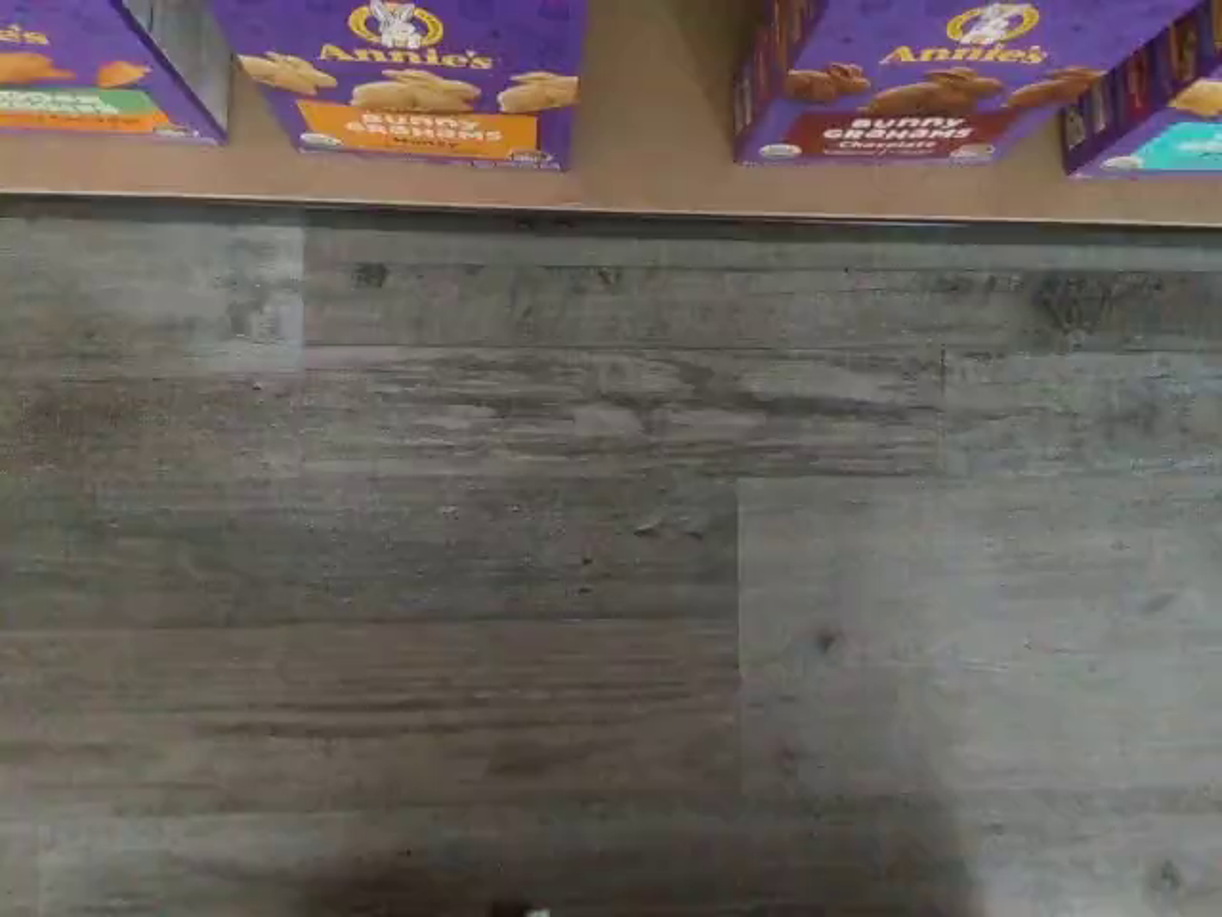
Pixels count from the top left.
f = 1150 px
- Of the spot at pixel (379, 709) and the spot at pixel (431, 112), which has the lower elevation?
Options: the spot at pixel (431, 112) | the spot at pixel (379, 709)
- the spot at pixel (379, 709)
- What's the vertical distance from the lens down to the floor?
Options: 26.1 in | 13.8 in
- 26.1 in
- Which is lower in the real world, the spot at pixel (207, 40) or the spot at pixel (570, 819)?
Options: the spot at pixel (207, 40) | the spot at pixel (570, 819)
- the spot at pixel (570, 819)
